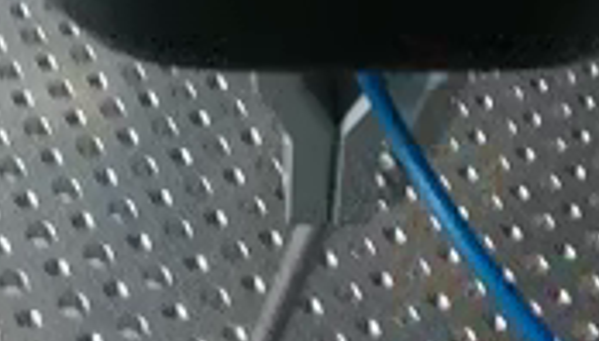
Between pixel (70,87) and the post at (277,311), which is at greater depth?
Looks like pixel (70,87).

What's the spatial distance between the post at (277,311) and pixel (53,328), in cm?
My estimate is 7.4 centimetres.

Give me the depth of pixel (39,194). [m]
Estimated at 0.344 metres.

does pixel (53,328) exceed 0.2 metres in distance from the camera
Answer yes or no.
Yes

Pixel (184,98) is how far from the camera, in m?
Close to 0.385 metres.

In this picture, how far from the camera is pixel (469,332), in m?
Depth: 0.350 metres.

